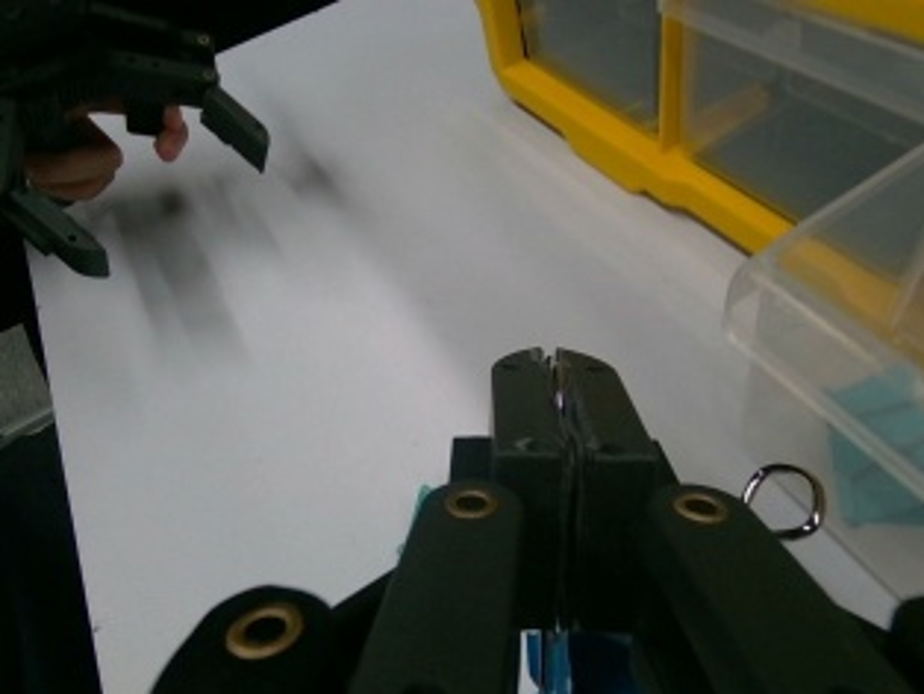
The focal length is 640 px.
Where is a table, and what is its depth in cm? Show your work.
Pixel: (378, 366)
Opposite edges: (56, 418), (652, 206)
Span in pixels = sqrt((652 - 56)**2 + (418 - 206)**2) = 633 px
Real span ~ 29.5 cm
Distance = focal length * real span / span in pixels = 640 * 29.5 / 633 = 29.8 cm
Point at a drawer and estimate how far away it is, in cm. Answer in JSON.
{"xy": [893, 295], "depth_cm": 19.4}
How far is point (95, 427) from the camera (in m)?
0.286
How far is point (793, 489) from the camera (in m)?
0.208
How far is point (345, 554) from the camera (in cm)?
22.6
